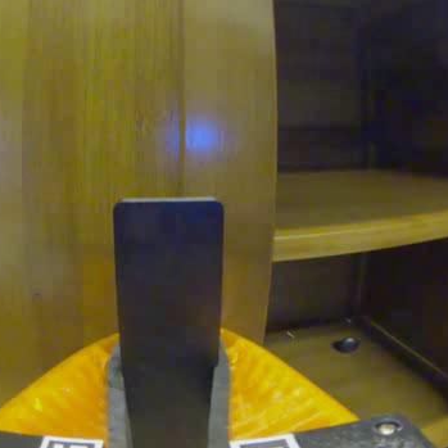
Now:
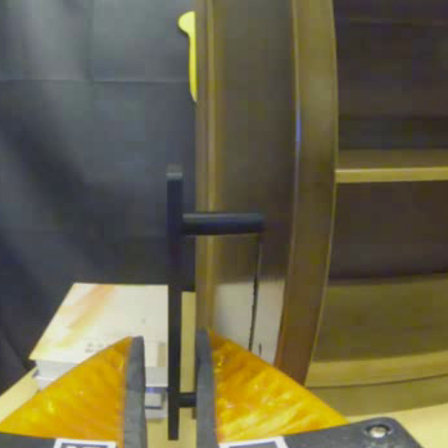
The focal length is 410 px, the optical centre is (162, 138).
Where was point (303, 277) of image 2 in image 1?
moved
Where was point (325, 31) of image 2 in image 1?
moved
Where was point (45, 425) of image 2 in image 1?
on the gripper
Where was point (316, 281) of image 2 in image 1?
moved
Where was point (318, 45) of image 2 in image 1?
moved
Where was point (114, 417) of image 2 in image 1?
on the gripper
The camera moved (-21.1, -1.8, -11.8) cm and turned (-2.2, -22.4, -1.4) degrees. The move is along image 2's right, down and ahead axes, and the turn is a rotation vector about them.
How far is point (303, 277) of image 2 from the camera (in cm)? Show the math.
Match in image 1: it moved, so can't triangulate
Estimated depth ≈ 11.5 cm
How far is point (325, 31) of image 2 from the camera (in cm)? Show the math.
Match in image 1: it moved, so can't triangulate
Estimated depth ≈ 11.2 cm
